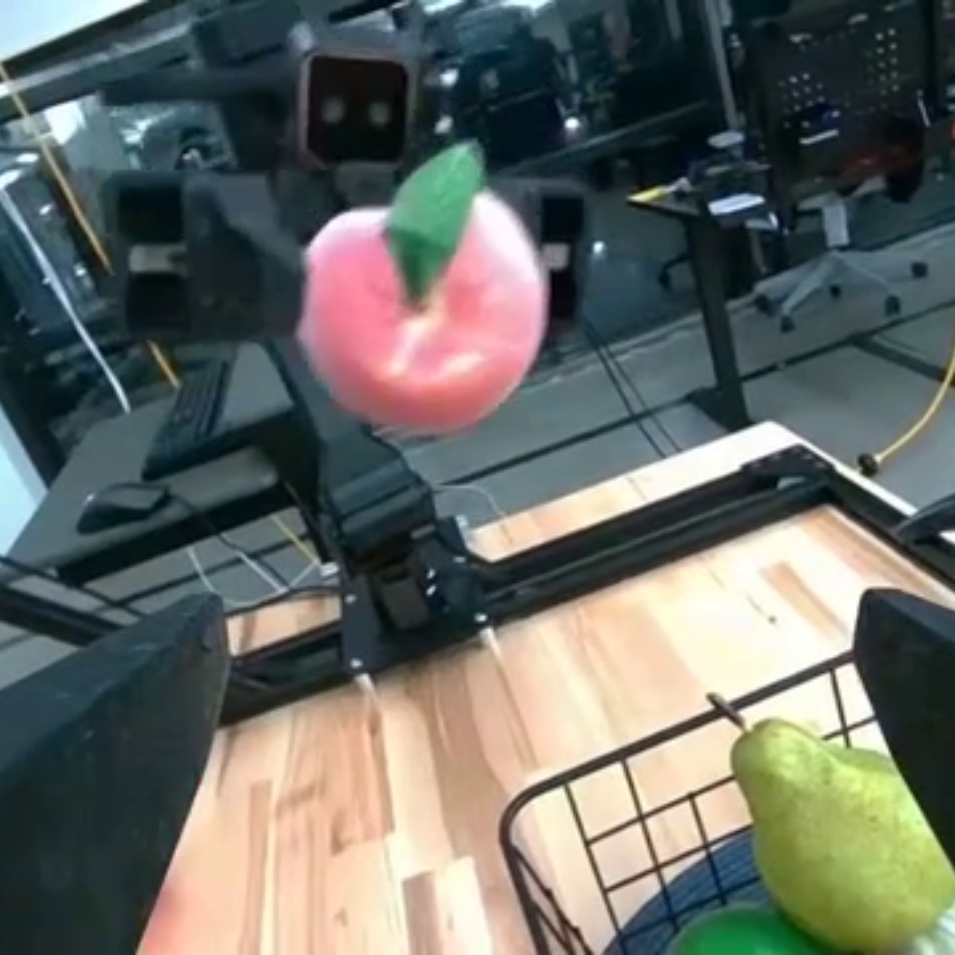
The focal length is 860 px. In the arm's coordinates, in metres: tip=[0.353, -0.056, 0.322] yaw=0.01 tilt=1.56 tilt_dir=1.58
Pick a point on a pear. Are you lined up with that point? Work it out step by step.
Pear: at (855, 863)
Spot straight below the gripper: below the picture
Offset right in the picture ≈ 0.071 m
Offset up in the picture ≈ 0.149 m
Picture right, in the arm's axes = (cos(yaw), sin(yaw)) = (cos(0.01), sin(0.01)) = (1.000, 0.010)
Picture up, in the arm's axes = (-sin(yaw), cos(yaw)) = (-0.010, 1.000)
Move = offset right × picture right + offset up × picture up = 0.071 × (1.000, 0.010) + 0.149 × (-0.010, 1.000) = (0.070, 0.150) m
Target = tip + move = (0.353, -0.056) + (0.070, 0.150) = (0.423, 0.094) m
Distance to move = √(0.070² + 0.150²) = 0.166 m
Lined up (within 0.02 m)? 0.166 ≥ 0.02, so no
